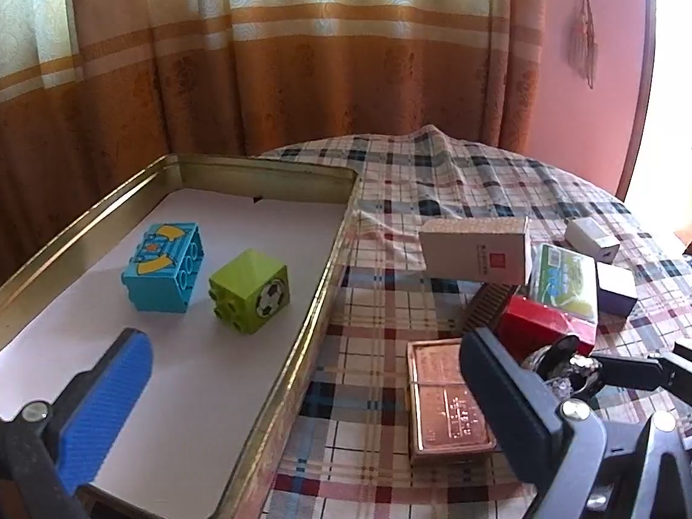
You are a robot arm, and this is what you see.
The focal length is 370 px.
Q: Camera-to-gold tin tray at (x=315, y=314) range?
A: 181 mm
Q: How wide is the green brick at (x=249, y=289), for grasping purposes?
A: 52 mm
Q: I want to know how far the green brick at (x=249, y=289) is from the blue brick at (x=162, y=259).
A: 68 mm
